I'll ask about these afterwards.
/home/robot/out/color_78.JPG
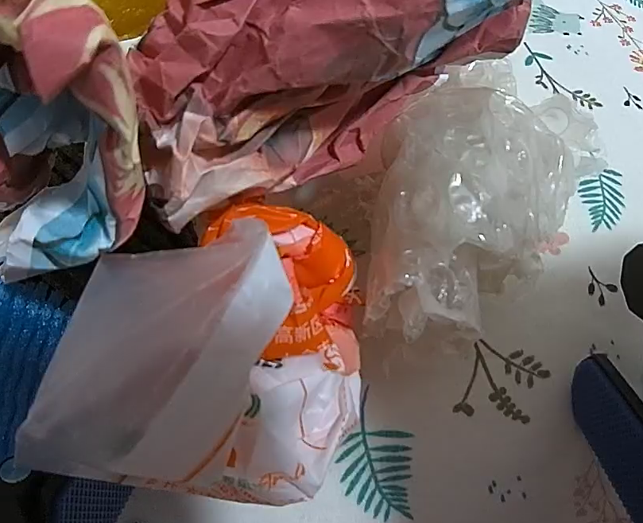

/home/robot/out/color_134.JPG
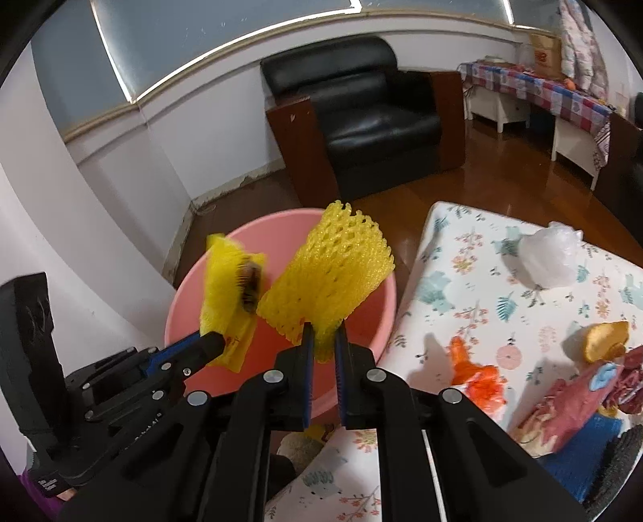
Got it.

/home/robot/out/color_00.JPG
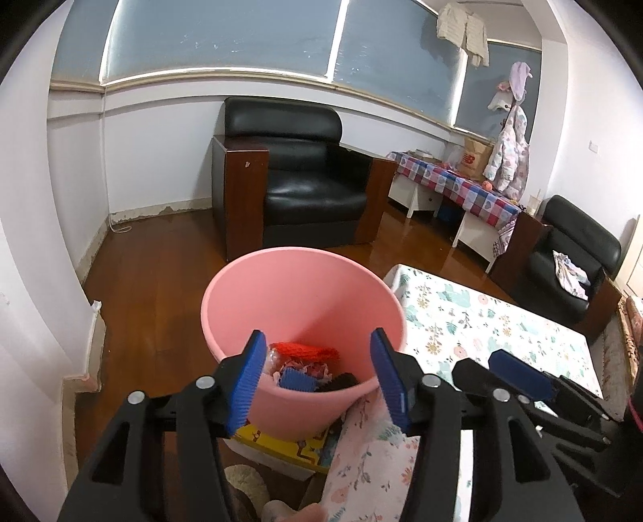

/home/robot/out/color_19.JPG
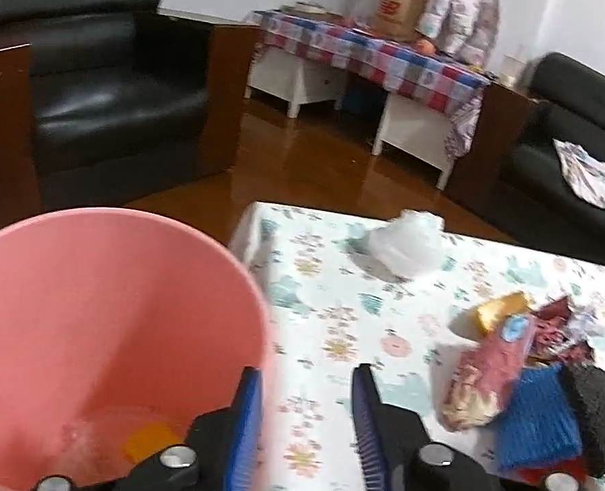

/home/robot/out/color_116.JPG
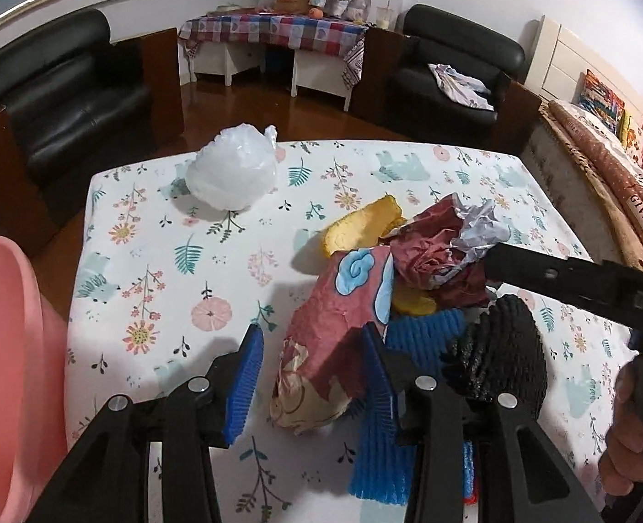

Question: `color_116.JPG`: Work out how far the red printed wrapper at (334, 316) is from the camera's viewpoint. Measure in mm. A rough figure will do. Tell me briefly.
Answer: Depth: 118 mm.

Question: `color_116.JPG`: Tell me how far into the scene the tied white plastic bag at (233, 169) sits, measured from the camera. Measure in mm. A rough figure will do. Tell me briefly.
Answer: 159 mm, roughly.

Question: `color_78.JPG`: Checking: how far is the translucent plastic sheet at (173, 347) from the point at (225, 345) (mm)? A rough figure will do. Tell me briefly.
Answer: roughly 7 mm

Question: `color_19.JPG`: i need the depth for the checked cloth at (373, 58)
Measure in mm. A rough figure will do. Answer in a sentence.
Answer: The camera is 1701 mm from the checked cloth at (373, 58).

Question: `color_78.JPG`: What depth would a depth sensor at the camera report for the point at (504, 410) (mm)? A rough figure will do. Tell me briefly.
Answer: 109 mm from the camera.

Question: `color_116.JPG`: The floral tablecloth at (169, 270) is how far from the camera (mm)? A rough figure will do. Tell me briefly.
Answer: 156 mm.

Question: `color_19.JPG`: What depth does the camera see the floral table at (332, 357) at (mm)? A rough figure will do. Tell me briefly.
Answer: 271 mm or so.

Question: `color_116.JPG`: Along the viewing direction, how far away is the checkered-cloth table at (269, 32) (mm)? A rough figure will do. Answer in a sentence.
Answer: I'd say 1199 mm.

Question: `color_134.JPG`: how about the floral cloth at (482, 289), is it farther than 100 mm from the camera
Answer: yes

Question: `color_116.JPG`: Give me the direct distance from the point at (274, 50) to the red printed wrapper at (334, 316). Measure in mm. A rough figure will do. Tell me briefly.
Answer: Roughly 2282 mm.

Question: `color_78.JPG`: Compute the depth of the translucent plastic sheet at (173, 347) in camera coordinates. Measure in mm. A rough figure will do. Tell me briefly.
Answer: About 62 mm from the camera.

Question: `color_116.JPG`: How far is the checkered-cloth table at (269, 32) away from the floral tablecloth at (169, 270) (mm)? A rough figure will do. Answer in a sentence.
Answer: It's about 1690 mm.

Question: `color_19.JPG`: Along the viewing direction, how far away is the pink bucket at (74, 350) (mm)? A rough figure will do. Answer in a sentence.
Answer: Its depth is about 317 mm.

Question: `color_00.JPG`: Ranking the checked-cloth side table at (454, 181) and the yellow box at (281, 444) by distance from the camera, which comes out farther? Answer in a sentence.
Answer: The checked-cloth side table is the farther one.

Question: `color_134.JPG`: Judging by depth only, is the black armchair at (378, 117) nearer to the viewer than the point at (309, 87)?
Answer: yes

